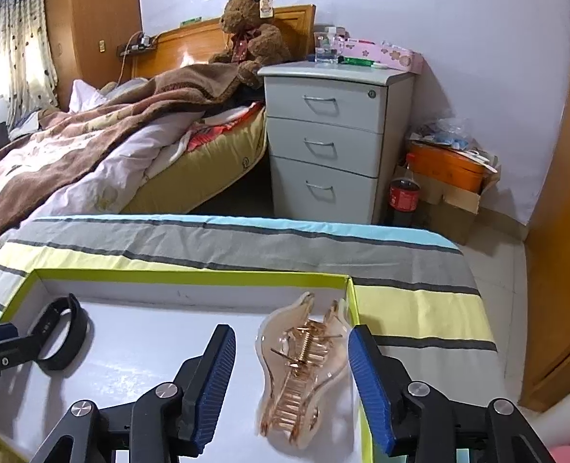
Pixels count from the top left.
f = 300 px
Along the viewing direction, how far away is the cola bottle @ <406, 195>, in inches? 35.7 inches
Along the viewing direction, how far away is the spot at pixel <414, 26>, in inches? 34.3 inches
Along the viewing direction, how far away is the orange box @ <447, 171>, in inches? 35.5 inches
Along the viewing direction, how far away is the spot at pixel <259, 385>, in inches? 6.1 inches
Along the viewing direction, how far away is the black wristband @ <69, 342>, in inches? 6.3 inches
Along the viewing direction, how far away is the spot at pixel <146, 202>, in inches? 27.4 inches
